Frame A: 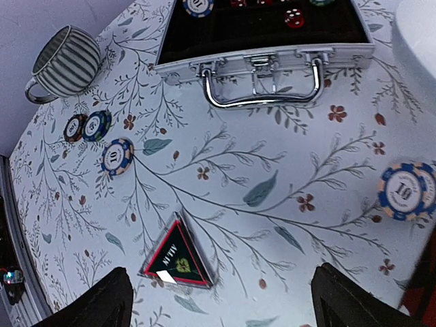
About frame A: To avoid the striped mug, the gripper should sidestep right.
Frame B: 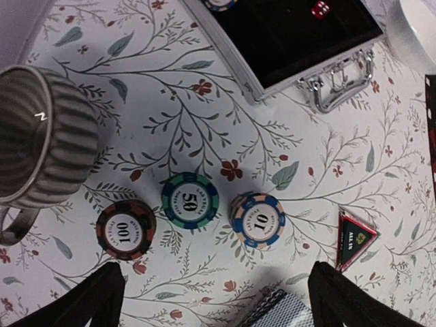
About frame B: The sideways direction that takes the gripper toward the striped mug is left.
